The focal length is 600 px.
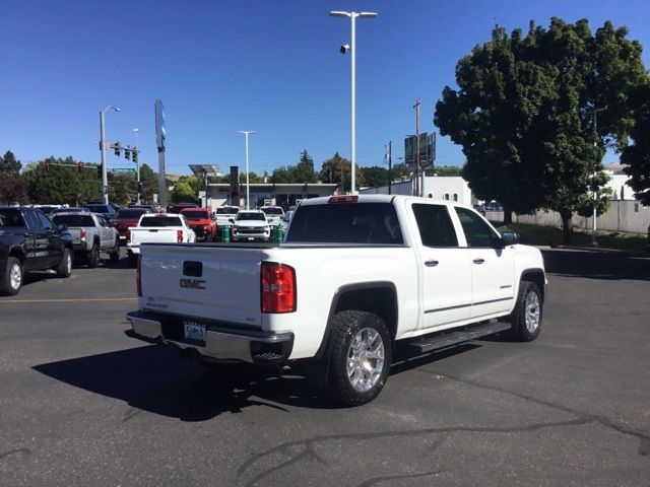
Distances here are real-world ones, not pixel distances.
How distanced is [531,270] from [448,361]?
2.05m

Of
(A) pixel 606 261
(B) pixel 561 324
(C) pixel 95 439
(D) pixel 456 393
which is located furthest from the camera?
(A) pixel 606 261

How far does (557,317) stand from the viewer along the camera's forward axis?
10.4 meters

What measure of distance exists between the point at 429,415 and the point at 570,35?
30.6m

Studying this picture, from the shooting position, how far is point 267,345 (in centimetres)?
465

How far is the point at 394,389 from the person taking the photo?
6023mm

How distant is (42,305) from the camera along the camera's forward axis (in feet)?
36.9

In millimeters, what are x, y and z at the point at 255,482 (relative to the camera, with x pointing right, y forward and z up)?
(-459, 3967, -1579)

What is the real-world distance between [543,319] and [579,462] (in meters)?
6.15

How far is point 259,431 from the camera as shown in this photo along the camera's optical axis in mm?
4859

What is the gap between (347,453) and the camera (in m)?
4.43

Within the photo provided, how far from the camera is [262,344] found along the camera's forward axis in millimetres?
4664

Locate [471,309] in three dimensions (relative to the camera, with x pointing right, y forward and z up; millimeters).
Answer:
(1692, 6926, -767)

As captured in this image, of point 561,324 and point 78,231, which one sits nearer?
point 561,324

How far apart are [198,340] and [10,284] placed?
899cm

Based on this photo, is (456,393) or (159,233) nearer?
(456,393)

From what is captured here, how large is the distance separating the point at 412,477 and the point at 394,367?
2778 mm

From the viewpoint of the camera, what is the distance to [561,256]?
24.0 m

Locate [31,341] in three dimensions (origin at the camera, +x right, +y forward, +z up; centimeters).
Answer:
(-396, 812, -133)

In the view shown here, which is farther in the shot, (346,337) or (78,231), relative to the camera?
(78,231)

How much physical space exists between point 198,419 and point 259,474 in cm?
123

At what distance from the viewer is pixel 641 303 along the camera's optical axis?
11922 mm

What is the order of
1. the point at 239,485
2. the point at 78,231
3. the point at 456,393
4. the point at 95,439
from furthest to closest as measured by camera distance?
the point at 78,231, the point at 456,393, the point at 95,439, the point at 239,485
